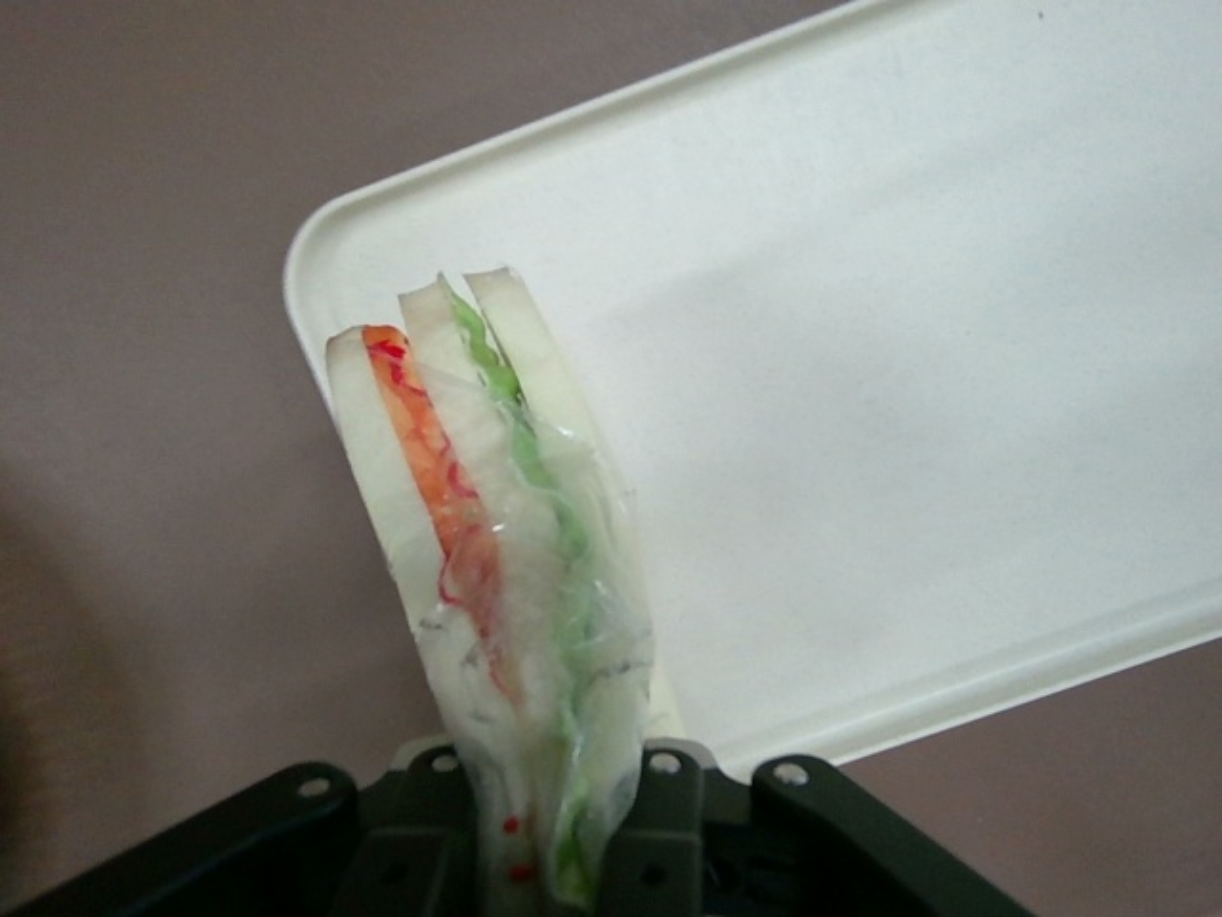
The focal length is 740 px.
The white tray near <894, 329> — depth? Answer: 10.8 in
